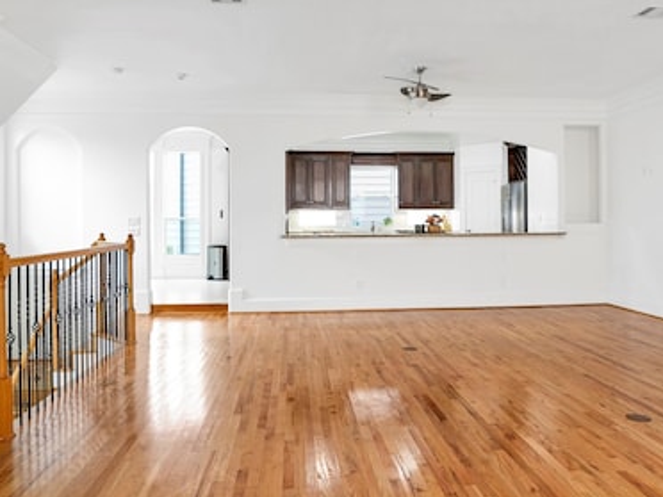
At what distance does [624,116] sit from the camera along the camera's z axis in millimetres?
7662

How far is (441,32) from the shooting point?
5.02 m

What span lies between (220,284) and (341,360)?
221 inches

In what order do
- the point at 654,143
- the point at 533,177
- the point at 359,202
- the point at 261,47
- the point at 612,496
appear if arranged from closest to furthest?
the point at 612,496, the point at 261,47, the point at 654,143, the point at 533,177, the point at 359,202

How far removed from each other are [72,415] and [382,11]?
3.76 meters

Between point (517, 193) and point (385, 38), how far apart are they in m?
5.26

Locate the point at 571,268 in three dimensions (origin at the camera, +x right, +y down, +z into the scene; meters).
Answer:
(3.49, 0.27, 8.20)

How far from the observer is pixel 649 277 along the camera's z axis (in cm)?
731

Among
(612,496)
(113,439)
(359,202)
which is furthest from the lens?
(359,202)

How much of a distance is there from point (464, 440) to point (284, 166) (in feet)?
17.2

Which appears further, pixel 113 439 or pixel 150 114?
pixel 150 114

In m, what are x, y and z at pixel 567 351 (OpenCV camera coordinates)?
(2.25, 0.97, 5.43)

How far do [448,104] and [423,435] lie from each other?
5.53m

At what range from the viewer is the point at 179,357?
5.46 metres

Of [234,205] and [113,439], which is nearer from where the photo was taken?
[113,439]

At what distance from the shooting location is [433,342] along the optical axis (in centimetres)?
590

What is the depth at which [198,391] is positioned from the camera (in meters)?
4.40

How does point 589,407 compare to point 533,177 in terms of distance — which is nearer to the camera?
point 589,407

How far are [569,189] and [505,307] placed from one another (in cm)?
207

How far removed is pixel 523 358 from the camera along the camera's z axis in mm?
5185

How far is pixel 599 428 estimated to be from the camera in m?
3.50

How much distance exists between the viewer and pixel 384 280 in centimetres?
799

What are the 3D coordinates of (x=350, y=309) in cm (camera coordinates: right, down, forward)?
(26, 82, 793)
